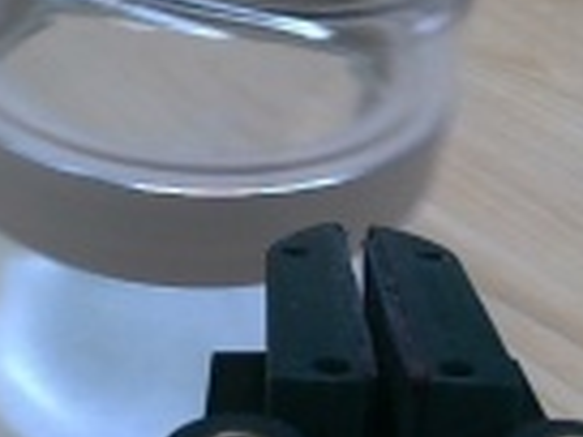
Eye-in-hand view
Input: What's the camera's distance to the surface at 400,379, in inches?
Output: 3.2 in
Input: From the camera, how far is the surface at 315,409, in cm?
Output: 7.8 cm
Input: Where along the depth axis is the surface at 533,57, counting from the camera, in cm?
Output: 33.3 cm
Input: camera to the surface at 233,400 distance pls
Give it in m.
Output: 0.088 m
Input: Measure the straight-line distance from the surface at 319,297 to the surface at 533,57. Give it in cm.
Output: 26.3 cm
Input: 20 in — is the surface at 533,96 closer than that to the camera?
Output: Yep
